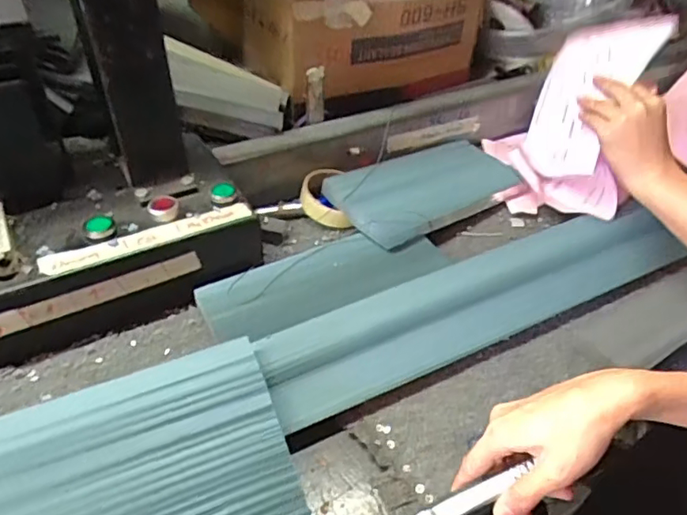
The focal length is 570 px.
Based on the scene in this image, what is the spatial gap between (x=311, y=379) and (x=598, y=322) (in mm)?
292

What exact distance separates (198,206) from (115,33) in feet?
0.583

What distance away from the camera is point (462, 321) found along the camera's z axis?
1.785ft

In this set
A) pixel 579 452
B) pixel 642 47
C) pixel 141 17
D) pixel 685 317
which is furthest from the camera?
pixel 642 47

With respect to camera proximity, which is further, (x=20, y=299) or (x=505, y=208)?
(x=505, y=208)

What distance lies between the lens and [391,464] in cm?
46.3

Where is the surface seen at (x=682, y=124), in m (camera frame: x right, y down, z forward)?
(0.442, -0.174, 0.715)

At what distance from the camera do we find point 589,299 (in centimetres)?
58.3

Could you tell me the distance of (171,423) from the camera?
43.5 cm

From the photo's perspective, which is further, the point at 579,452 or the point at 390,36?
the point at 390,36

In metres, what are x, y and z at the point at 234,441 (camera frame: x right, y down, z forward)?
(-0.081, 0.138, 0.435)

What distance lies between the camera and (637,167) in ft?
1.790

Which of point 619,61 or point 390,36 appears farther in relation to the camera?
point 390,36

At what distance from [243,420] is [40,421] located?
0.143 metres

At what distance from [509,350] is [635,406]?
0.190 m

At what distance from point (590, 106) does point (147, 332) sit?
1.683 ft

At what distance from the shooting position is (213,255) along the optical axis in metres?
0.580

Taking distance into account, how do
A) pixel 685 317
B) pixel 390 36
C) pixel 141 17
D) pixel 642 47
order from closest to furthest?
pixel 141 17
pixel 685 317
pixel 642 47
pixel 390 36

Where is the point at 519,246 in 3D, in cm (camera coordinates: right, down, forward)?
(18.4, -1.1, 58.4)

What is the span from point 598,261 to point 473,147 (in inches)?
10.90

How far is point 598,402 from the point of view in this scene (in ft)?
1.198

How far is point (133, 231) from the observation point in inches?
21.81

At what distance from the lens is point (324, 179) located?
2.276 feet
